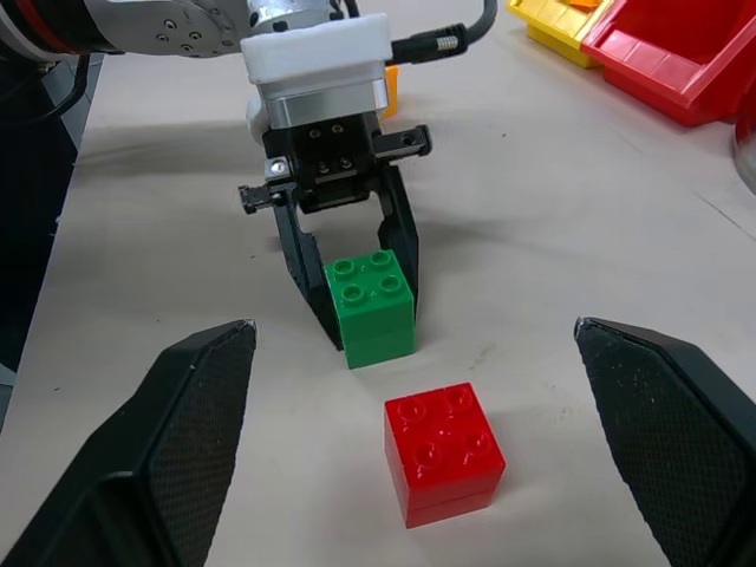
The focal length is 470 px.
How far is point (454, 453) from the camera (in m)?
0.149
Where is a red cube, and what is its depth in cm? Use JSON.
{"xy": [442, 455], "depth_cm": 14.7}
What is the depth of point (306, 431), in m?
0.188
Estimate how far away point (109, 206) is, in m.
0.295
